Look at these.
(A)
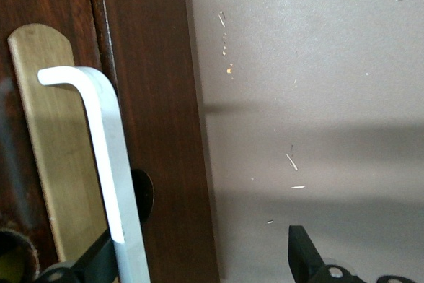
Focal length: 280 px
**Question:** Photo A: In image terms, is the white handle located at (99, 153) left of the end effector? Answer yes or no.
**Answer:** Yes

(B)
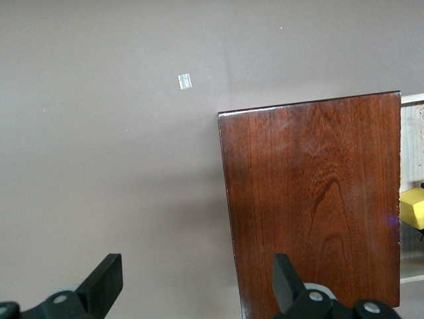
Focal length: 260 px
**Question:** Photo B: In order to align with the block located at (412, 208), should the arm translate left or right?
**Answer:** Right.

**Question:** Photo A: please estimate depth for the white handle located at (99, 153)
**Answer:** It's roughly 126 mm from the lens.

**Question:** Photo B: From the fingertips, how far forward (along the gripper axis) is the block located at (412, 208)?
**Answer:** About 265 mm along the axis.

